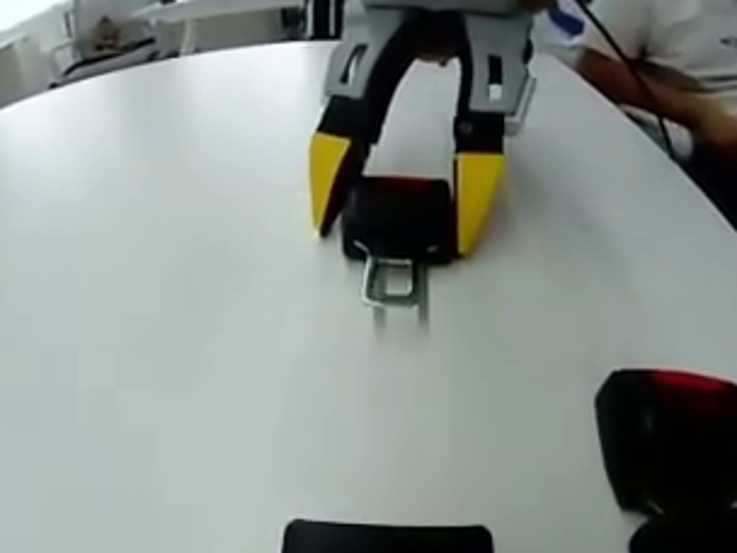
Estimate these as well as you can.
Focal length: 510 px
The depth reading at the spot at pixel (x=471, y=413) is 17 cm.
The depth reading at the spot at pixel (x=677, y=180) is 35 cm.
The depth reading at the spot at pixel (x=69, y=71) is 212 cm.
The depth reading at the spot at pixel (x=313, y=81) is 50 cm.
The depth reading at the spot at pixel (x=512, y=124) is 23 cm.
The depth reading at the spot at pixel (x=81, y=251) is 26 cm.
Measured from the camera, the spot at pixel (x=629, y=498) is 13 cm away.
